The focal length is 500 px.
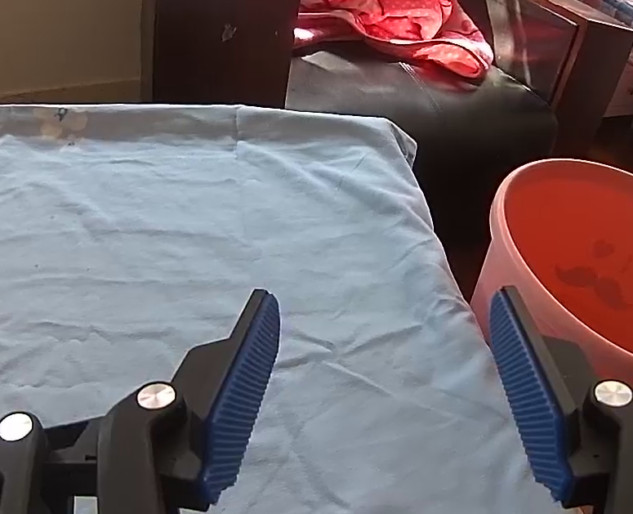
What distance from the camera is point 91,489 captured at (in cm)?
7.5

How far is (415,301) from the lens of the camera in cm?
29.0

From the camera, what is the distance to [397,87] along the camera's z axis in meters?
0.796

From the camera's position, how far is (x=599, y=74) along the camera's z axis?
829mm

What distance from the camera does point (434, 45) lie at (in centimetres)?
86.7

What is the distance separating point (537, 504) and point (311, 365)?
12.9 cm

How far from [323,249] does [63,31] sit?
1.147 meters

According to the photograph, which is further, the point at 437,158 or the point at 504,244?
the point at 437,158

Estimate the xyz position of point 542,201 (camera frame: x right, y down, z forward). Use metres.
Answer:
(0.180, -0.041, 0.373)

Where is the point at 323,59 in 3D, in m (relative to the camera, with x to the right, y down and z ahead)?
(0.008, -0.338, 0.821)

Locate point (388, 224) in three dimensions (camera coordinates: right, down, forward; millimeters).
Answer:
(48, -22, 335)

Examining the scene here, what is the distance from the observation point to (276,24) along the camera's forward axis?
585mm

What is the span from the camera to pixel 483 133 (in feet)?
2.670

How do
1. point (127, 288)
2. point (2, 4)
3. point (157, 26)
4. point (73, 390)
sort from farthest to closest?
point (2, 4) > point (157, 26) > point (127, 288) > point (73, 390)

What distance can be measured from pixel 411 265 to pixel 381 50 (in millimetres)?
697

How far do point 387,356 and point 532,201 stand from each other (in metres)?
0.192

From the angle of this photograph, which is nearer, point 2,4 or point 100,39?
point 2,4

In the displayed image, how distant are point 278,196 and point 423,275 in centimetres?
11.7

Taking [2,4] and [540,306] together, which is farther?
[2,4]

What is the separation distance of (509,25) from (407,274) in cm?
86.7

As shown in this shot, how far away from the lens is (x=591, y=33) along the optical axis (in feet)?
2.471

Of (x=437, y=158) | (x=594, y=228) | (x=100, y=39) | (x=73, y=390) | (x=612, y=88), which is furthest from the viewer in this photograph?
(x=100, y=39)

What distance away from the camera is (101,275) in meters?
0.276
